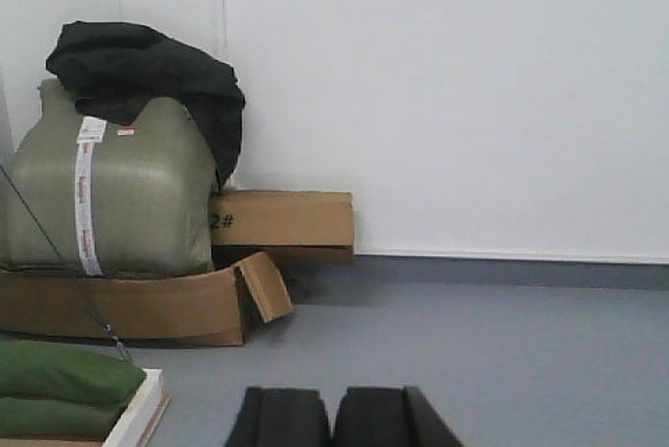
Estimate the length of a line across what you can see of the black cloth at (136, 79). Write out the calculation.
Real size ≈ 59.6 cm
Opposite edges: (58, 39), (241, 133)
Size in the image = √((241 - 58)² + (133 - 39)²) = 206 px
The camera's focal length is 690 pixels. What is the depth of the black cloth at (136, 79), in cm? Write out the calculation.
Distance from the camera = focal length · real size / size in the image = 690 · 59.6 / 206 = 199.6 cm
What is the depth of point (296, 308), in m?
2.289
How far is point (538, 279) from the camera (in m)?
2.449
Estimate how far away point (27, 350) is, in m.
1.607
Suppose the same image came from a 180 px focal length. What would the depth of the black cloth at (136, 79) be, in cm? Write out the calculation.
Distance from the camera = focal length · real size / size in the image = 180 · 59.6 / 206 = 52.1 cm
